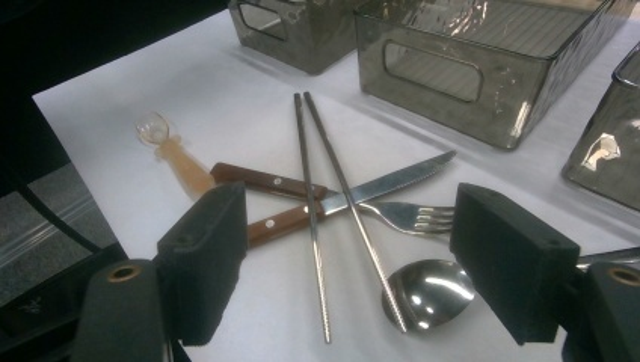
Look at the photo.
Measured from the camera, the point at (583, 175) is 8.2 inches away.
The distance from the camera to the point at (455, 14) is 15.1 inches.
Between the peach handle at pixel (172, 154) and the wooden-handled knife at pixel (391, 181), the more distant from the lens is the peach handle.
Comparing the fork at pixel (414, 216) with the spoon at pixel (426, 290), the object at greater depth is the fork.
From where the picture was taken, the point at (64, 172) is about 51.6 inches away.
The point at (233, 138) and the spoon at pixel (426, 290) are 8.3 inches apart.
